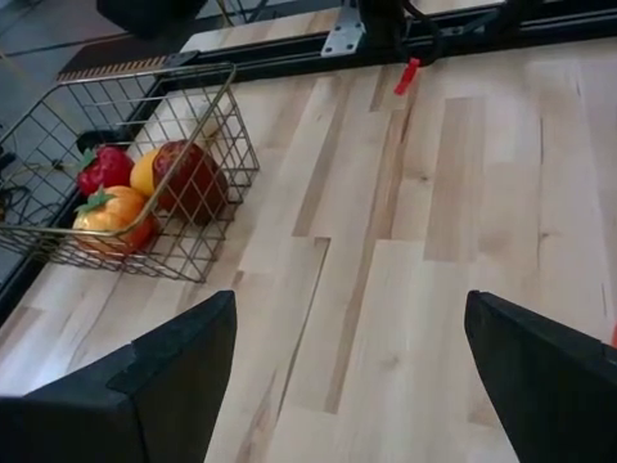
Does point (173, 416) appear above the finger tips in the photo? no
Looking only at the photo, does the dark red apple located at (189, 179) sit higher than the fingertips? yes
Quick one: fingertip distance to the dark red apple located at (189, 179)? 13.1 inches
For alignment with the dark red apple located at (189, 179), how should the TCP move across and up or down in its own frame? left 5.2 inches, then down 1.3 inches
